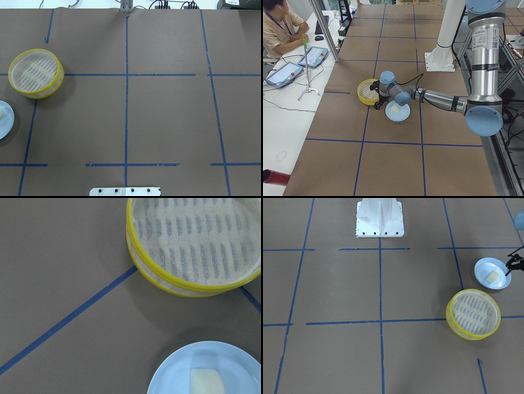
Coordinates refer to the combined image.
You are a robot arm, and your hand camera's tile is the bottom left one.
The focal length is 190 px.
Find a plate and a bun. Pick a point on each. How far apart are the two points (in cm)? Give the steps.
Plate: pixel (175, 377), depth ≈ 27.7 cm
Bun: pixel (207, 382), depth ≈ 25.9 cm
Offset in the image plane ≈ 3.9 cm
Depth offset = 27.7 − 25.9 = 1.8 cm
Total distance = √(offset in the image plane² + depth offset²) = √(3.9² + 1.8²) = 4.3 cm
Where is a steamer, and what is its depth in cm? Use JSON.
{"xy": [195, 243], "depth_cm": 28.7}
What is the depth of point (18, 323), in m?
0.293
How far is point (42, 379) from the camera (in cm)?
28.1
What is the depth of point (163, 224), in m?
0.291
